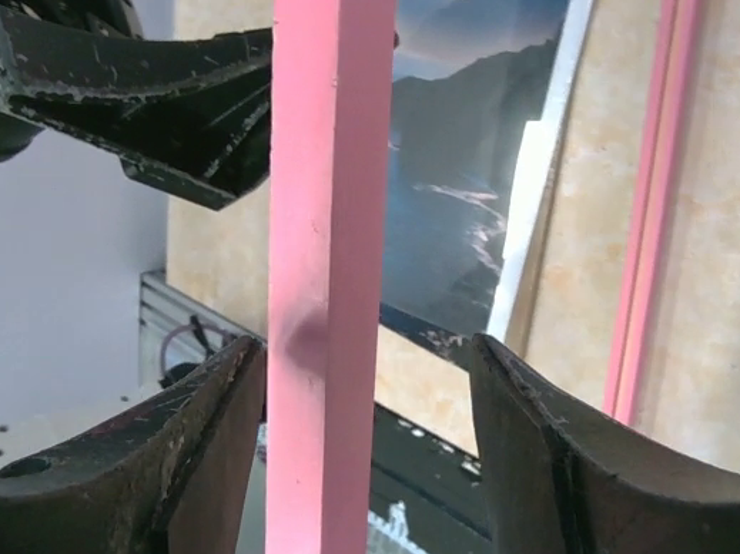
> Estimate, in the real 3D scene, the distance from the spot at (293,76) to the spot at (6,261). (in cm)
It's about 75.1 centimeters.
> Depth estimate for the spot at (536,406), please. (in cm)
It's about 9.7 centimeters away.
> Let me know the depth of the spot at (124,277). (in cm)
About 87.4 centimeters from the camera.
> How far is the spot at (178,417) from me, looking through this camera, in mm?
Close to 91 millimeters.
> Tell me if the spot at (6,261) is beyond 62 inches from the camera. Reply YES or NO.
NO.
